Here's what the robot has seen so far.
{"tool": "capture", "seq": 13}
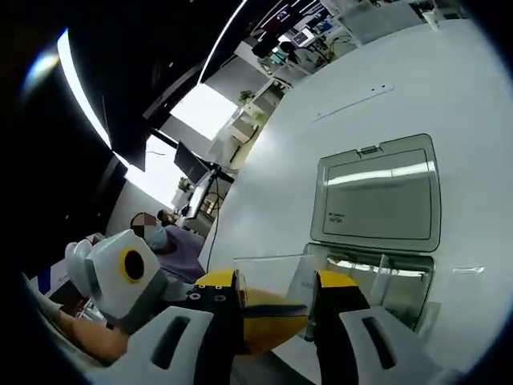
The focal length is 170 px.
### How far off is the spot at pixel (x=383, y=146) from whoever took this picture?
Around 0.16 metres

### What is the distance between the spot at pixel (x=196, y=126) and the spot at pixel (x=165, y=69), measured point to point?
Around 1.93 metres

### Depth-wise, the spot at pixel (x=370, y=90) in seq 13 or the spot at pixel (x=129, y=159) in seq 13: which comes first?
The spot at pixel (x=370, y=90) in seq 13

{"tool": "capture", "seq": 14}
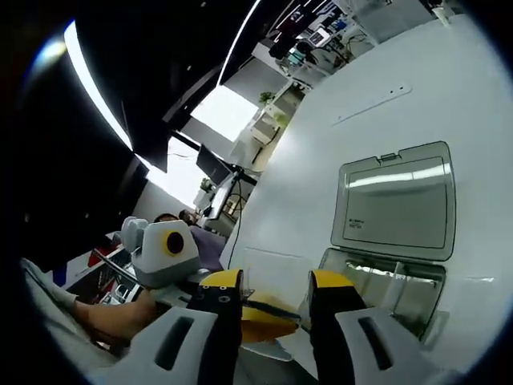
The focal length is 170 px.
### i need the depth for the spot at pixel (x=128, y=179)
Around 2.86 metres

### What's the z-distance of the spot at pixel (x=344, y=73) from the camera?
Around 0.65 metres

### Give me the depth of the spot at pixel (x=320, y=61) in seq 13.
Around 1.43 metres

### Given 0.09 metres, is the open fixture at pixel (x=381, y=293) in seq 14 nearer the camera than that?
Nope

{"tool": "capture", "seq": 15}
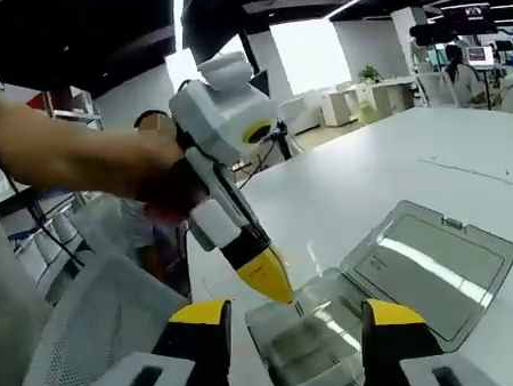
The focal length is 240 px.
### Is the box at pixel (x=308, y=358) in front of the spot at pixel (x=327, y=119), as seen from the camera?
Yep

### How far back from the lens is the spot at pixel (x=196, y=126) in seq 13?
Around 4.08 metres

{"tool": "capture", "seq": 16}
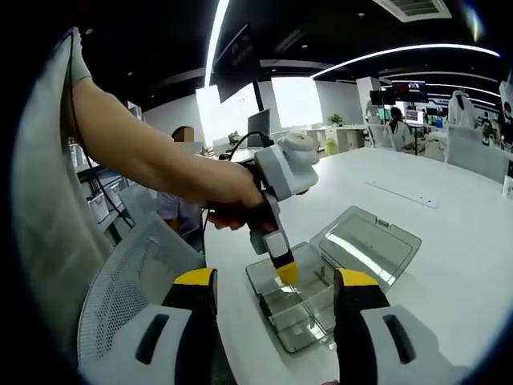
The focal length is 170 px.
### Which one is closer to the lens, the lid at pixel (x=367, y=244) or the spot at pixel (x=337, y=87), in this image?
The lid at pixel (x=367, y=244)

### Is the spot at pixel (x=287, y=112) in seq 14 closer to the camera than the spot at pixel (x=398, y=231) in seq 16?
Nope

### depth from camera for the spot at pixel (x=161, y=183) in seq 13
Around 3.33 metres

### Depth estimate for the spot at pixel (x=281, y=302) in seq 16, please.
Around 0.23 metres

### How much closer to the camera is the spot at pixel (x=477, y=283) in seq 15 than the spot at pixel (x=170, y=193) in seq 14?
3.43 metres

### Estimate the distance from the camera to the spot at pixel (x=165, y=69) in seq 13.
Around 2.35 metres

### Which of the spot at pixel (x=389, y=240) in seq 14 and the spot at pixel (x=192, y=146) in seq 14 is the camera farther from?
The spot at pixel (x=192, y=146) in seq 14

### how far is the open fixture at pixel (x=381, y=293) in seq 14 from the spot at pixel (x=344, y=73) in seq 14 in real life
Around 0.95 metres

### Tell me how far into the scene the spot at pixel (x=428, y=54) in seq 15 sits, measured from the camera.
Around 2.40 metres

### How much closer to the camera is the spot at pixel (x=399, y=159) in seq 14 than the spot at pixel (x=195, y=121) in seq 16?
3.38 metres

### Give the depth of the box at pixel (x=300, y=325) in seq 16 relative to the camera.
Around 0.18 metres

